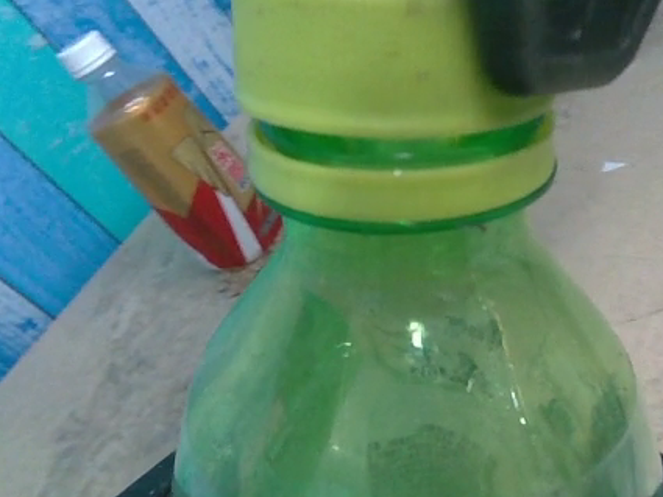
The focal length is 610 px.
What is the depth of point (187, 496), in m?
0.065
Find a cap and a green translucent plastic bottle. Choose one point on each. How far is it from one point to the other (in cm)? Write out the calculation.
Cap: at (81, 56), depth ≈ 37.0 cm
Green translucent plastic bottle: at (417, 437), depth ≈ 5.4 cm
Gap across the image ≈ 24.0 cm
Depth gap = 37.0 - 5.4 = 31.6 cm
Distance = √(gap across the image² + depth gap²) = √(24.0² + 31.6²) = 39.7 cm
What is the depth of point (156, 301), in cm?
48.9
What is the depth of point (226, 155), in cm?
43.4
